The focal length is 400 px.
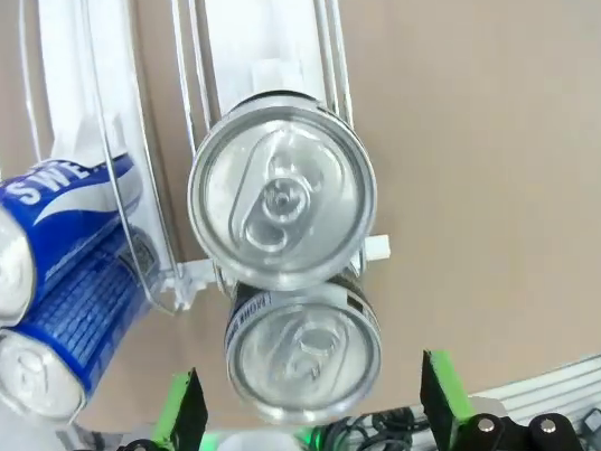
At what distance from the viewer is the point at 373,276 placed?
28.4 centimetres

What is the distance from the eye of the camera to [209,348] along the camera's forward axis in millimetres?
295

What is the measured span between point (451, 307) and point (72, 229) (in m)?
0.27

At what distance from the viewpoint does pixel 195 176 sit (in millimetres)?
111

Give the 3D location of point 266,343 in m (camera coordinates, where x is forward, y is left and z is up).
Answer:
(0.127, 0.011, -0.038)

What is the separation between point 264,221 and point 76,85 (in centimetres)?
19.9

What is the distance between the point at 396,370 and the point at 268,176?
25.6 cm

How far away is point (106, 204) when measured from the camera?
0.19 metres

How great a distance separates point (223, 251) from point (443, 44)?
0.21 m

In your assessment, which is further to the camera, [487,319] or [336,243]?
[487,319]

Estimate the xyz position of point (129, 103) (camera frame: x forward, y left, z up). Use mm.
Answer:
(233, 108, 79)

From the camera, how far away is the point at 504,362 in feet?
1.04

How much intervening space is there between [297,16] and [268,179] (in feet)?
0.53

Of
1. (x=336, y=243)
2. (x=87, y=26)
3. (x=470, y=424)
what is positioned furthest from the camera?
(x=87, y=26)

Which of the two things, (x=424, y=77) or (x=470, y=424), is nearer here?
(x=470, y=424)

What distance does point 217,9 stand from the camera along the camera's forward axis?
220mm

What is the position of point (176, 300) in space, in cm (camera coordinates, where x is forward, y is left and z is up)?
(27.8, 9.0, -5.3)

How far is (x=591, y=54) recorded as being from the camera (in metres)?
0.24

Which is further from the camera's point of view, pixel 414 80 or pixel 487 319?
pixel 487 319

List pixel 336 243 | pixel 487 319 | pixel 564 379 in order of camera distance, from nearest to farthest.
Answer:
pixel 336 243
pixel 487 319
pixel 564 379

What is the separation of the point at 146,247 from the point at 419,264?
7.46 inches

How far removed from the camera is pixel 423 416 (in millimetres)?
507

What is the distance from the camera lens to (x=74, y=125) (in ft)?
0.77
